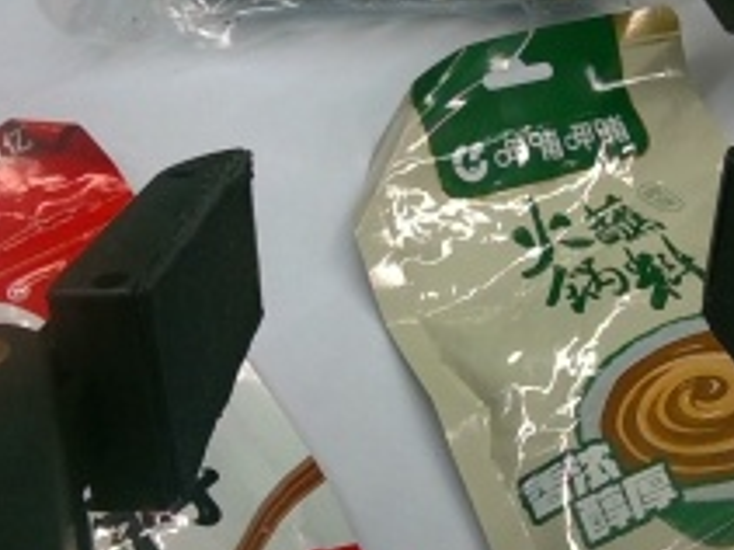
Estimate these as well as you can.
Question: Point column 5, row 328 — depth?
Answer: About 82 millimeters.

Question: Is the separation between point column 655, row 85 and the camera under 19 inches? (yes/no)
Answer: Yes.

